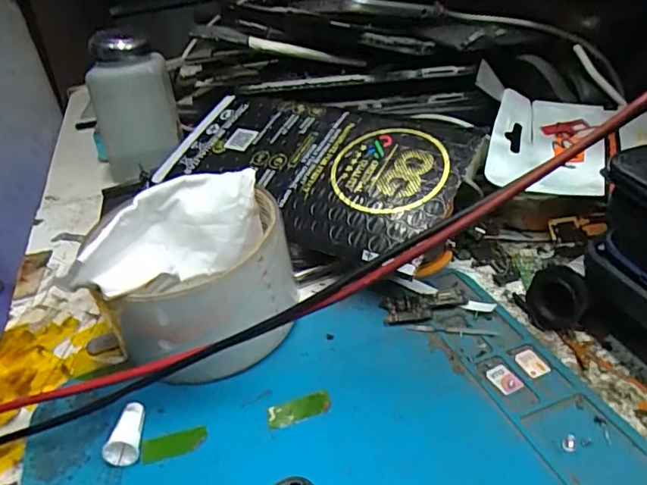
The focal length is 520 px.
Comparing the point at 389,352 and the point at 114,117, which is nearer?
the point at 389,352

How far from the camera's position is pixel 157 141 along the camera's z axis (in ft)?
1.28

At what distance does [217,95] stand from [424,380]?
0.28 metres

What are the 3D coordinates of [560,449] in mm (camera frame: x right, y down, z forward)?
(78, 68, 171)

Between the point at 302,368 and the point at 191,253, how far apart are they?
0.07 m

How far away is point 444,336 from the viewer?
0.22 m

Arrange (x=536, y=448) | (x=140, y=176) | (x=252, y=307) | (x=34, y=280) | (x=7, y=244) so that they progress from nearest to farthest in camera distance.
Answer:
(x=536, y=448) < (x=252, y=307) < (x=34, y=280) < (x=140, y=176) < (x=7, y=244)

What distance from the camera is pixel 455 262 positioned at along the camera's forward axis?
0.26 metres

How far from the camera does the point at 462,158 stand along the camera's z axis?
0.25 meters

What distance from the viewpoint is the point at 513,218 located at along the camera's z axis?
0.911 feet

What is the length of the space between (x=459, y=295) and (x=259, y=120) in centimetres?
15.6

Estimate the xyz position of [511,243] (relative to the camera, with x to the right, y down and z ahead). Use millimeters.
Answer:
(99, 1, 273)

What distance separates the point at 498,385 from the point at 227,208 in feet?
0.43

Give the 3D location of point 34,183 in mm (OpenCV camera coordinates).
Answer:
(-729, -150, 1303)

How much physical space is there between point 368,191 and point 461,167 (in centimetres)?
4.5

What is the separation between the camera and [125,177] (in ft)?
1.26

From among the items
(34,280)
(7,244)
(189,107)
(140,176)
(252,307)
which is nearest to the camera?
(252,307)

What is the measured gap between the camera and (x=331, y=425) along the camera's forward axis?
18.9 centimetres

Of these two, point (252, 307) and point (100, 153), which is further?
point (100, 153)

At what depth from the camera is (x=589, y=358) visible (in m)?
0.20

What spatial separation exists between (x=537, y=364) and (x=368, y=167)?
4.56 inches

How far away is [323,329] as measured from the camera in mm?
230

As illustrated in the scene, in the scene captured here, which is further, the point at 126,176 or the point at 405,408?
the point at 126,176
